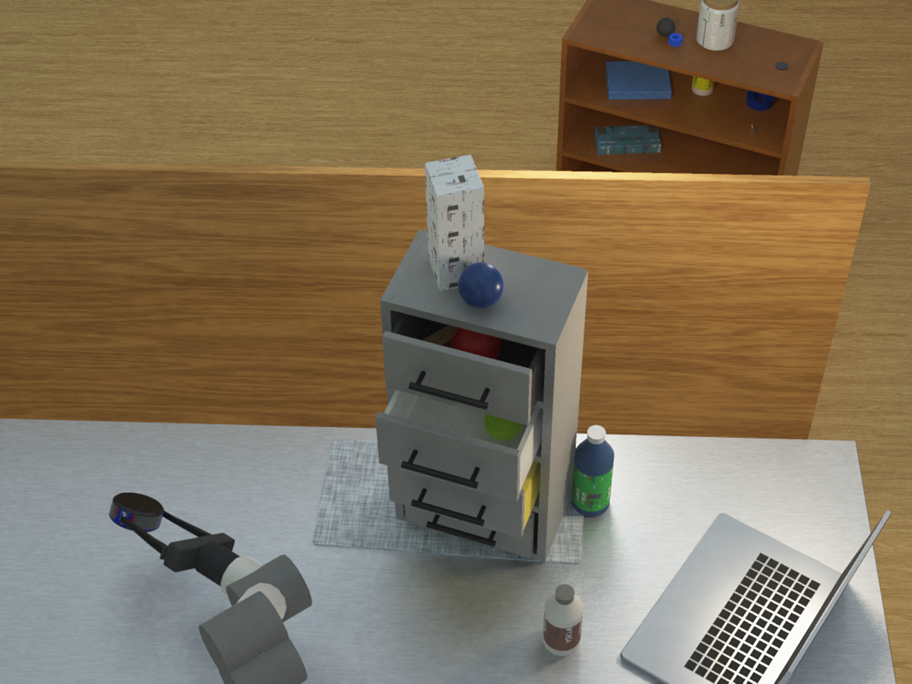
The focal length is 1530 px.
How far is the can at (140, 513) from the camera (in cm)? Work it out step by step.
True size ≈ 8.4 cm
Endpoints: (111, 505), (161, 519)
Apparent size = √((161 - 111)² + (519 - 505)²) = 52 px
Distance = focal length × true size / apparent size = 1530 × 8.4 / 52 = 247.2 cm
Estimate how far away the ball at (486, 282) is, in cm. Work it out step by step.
True size ≈ 6.5 cm
Endpoints: (460, 295), (501, 275)
Apparent size = √((501 - 460)² + (295 - 275)²) = 46 px
Distance = focal length × true size / apparent size = 1530 × 6.5 / 46 = 216.2 cm
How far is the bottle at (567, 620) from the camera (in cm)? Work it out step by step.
True size ≈ 5.8 cm
Endpoints: (544, 619), (581, 621)
Apparent size = √((581 - 544)² + (621 - 619)²) = 37 px
Distance = focal length × true size / apparent size = 1530 × 5.8 / 37 = 239.8 cm
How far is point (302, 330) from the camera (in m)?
3.08
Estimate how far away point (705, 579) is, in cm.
254.0
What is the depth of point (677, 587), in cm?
253.0
